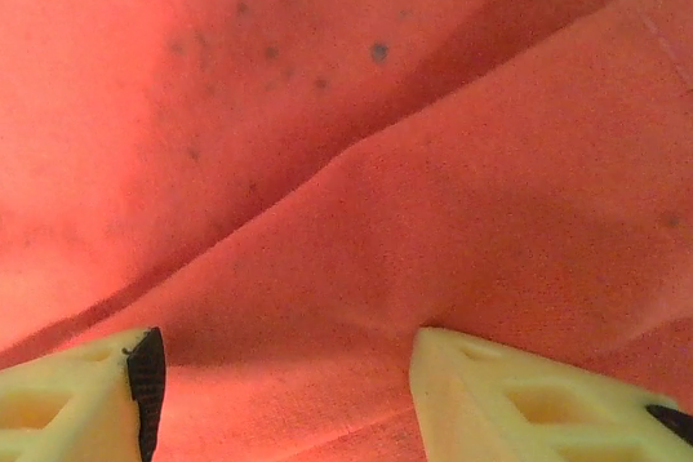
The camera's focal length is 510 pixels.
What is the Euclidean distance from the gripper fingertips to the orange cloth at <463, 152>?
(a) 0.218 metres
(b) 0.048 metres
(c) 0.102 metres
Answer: b
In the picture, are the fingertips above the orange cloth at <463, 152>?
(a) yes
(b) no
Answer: b
